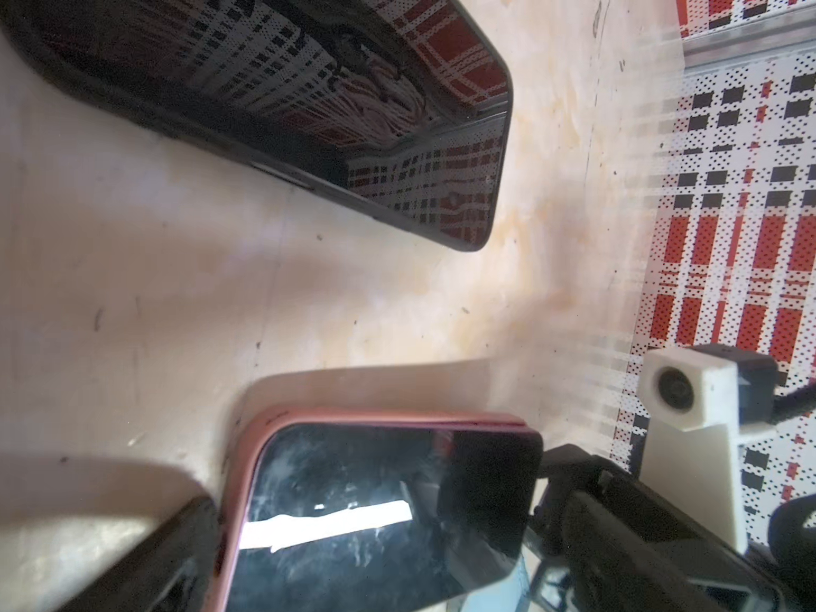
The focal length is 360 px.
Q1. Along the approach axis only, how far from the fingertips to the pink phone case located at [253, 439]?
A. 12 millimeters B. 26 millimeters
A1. A.

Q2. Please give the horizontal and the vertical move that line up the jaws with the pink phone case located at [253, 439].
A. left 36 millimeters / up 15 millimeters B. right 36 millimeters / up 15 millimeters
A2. A.

